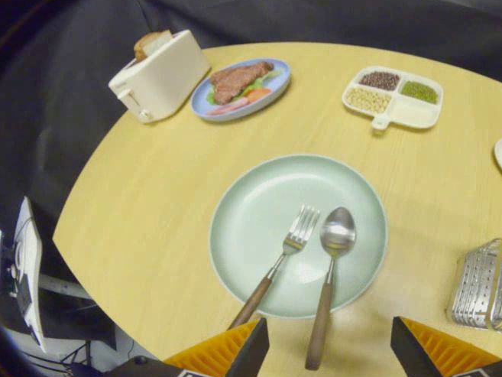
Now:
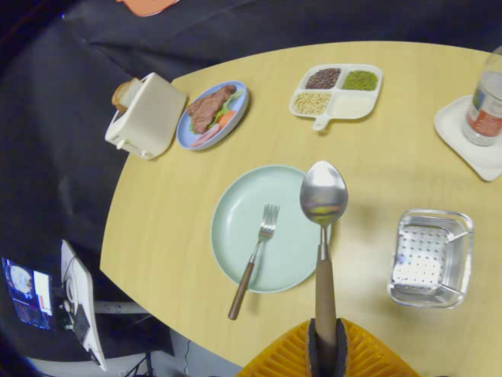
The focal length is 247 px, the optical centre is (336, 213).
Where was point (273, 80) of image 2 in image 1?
[318, 70]
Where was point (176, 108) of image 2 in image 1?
[197, 73]
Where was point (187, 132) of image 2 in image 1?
[204, 100]
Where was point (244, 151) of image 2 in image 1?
[275, 133]
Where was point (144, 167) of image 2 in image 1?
[138, 130]
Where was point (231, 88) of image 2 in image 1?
[269, 65]
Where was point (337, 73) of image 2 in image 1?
[395, 78]
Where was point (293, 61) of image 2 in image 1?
[343, 57]
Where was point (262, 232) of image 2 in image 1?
[289, 240]
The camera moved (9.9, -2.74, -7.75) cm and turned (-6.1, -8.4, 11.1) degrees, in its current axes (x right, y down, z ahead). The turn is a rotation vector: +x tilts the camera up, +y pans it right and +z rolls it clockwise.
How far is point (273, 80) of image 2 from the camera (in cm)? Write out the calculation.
In image 1: (318, 70)
Lens distortion: too large to triangulate
Depth ≈ 46.4 cm
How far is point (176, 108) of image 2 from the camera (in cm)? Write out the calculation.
In image 1: (197, 73)
Lens distortion: too large to triangulate
Depth ≈ 48.4 cm
